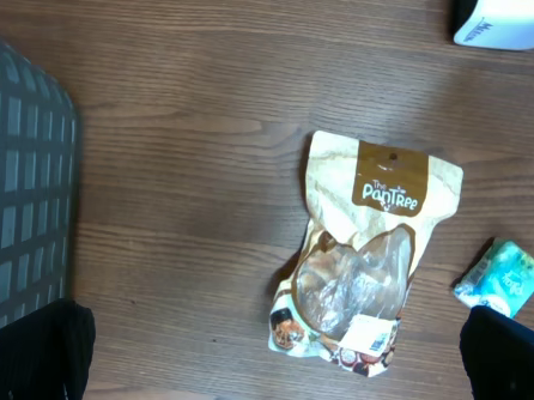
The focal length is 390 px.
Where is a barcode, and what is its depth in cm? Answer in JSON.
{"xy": [378, 344], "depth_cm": 37.3}
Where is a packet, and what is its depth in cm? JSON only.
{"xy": [381, 189], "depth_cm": 35.3}
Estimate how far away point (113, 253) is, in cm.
39.4
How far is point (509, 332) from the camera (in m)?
0.078
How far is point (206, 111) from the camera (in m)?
0.392
